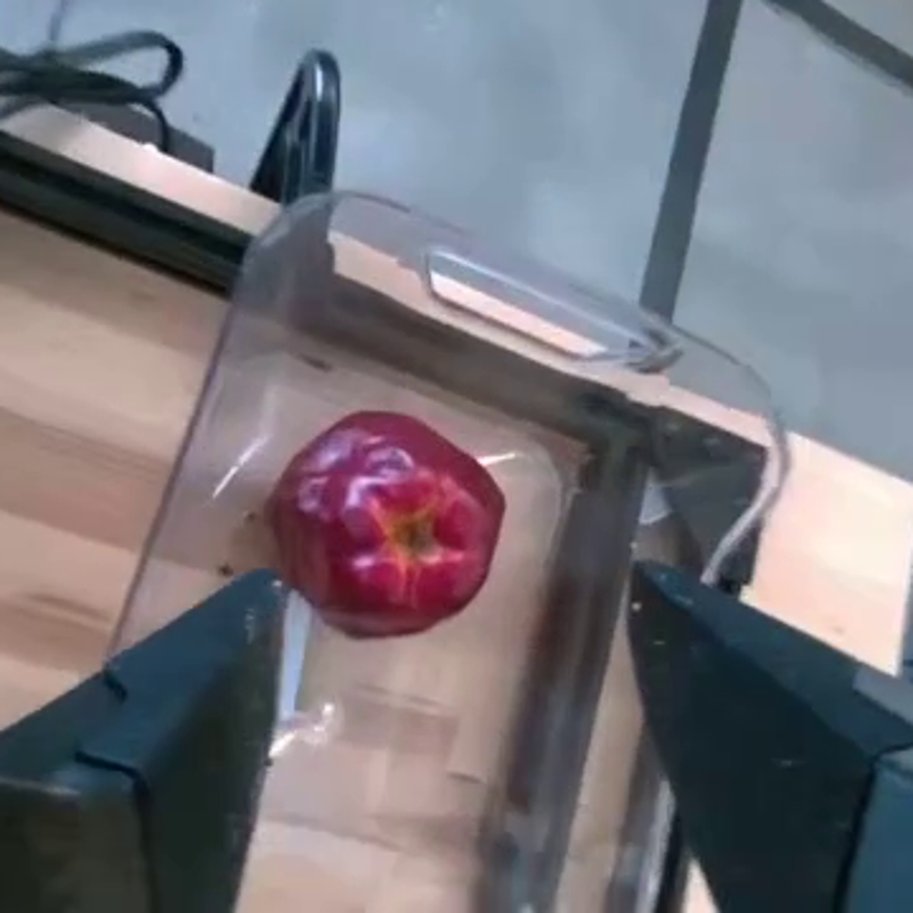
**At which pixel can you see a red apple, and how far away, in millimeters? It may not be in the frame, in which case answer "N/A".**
(391, 518), 232 mm

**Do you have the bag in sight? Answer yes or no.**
no

